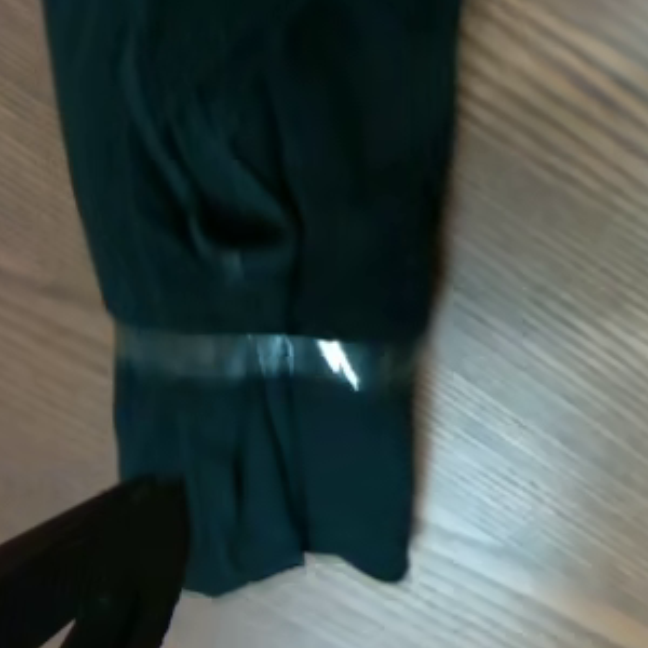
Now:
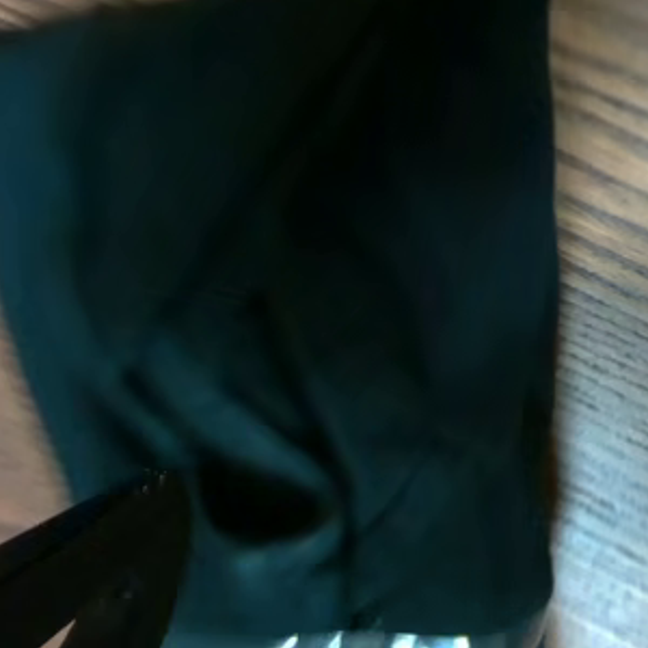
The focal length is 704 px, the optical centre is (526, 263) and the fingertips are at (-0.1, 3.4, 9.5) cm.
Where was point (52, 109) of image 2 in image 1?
out of view
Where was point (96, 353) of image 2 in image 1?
[145, 113]
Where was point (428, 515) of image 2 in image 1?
[352, 252]
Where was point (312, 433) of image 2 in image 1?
[281, 187]
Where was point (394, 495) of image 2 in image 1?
[331, 235]
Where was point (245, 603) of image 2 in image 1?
[221, 301]
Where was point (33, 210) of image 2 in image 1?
[108, 14]
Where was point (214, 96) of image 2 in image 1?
out of view
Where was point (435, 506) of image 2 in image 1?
[357, 247]
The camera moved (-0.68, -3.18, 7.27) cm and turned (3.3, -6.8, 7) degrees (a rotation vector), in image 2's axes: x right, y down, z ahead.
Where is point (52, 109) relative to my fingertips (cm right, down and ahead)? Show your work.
Match in image 1: out of view, so can't triangulate
Depth by eye ≈ 11.2 cm
Right of the camera = (x - centre x) × depth / focal length = (52 - 526) × 11.2 / 704 = -7.5 cm
Down from the camera = (y - centre y) × depth / focal length = (109 - 263) × 11.2 / 704 = -2.4 cm
From the fingertips = (right, down, depth) - fingertips = (-7.5, -2.4, 11.2) - (-0.1, 3.4, 9.5) = (-7.4, -5.8, 1.7) cm
Between the fingers? no
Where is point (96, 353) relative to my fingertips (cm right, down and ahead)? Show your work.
Match in image 1: (145, 113)
Lens distortion: small
With the camera's turn undone = (145, 113) rotated by (-3.3, 6.8, -7) degrees = (238, 201)
Parallax in y = 201 - 353 = -152 px
Pixels from centre = 201 - 263 = -62 px
Depth = (focal length × move down - pixels from centre × move ahead) / parallax = (704 × (-3.18) - (-62) × 7.27) / (-152) = (-2238.72 - (-450.74)) / (-152) = -1787.98 / (-152) = 11.8 cm
Right of the camera = (x - centre x) × depth / focal length = (96 - 526) × 11.8 / 704 = -7.2 cm
Down from the camera = (y - centre y) × depth / focal length = (353 - 263) × 11.8 / 704 = 1.5 cm
From the fingertips = (right, down, depth) - fingertips = (-7.2, 1.5, 11.8) - (-0.1, 3.4, 9.5) = (-7.1, -1.9, 2.3) cm
Between the fingers? no
